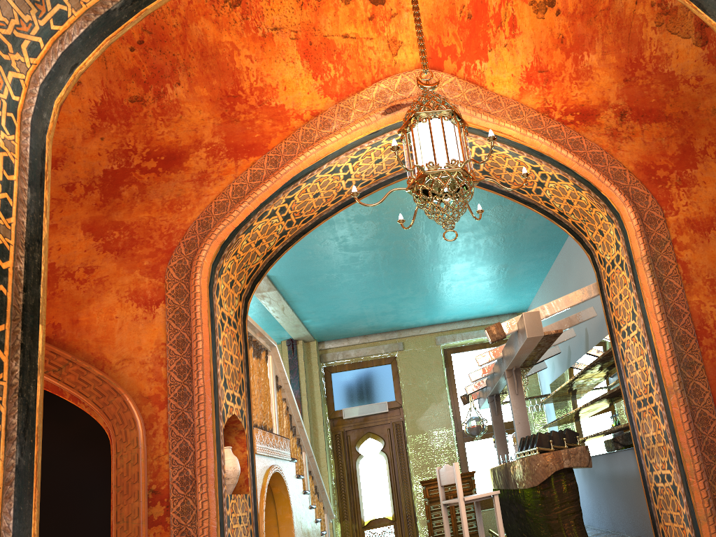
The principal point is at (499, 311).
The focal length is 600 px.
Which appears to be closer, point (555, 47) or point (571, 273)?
point (555, 47)

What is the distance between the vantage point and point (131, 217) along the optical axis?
4833mm

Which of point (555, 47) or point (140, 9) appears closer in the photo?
point (140, 9)

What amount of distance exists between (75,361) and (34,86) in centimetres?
248

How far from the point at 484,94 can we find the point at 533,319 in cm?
217

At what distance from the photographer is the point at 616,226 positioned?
5572 millimetres

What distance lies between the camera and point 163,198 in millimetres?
4909

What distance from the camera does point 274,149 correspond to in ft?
16.8

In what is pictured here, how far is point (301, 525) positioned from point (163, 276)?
3.70 metres

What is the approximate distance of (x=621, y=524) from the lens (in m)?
8.53

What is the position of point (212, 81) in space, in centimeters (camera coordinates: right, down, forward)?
(-248, -194, 504)

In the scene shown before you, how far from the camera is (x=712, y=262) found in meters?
5.32

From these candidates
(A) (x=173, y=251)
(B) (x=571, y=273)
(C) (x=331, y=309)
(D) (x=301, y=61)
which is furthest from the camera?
(C) (x=331, y=309)

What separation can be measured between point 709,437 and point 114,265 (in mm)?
4978

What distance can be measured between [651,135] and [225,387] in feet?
14.3

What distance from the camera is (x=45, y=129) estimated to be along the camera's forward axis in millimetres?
2753

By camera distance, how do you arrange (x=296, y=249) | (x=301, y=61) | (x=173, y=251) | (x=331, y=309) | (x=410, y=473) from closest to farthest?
1. (x=173, y=251)
2. (x=301, y=61)
3. (x=296, y=249)
4. (x=331, y=309)
5. (x=410, y=473)

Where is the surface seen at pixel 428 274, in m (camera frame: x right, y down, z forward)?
(-1.20, -0.60, 9.74)

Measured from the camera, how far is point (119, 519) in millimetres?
4173

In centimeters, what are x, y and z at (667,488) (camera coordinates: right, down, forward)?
(148, 156, 524)

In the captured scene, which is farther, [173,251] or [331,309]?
[331,309]

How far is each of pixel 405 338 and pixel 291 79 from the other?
8.00 metres

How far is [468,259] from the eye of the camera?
30.9 feet
